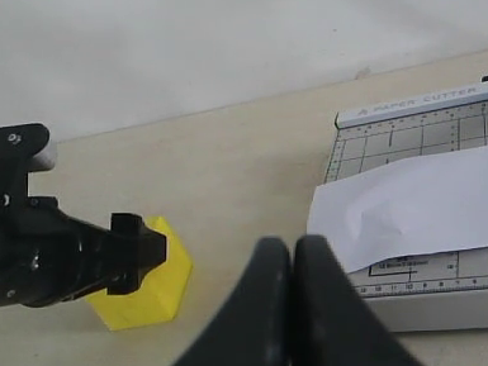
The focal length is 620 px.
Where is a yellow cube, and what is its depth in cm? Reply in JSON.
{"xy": [154, 304], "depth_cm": 49.9}
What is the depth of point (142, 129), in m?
0.859
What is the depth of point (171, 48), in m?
0.778
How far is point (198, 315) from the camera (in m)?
0.499
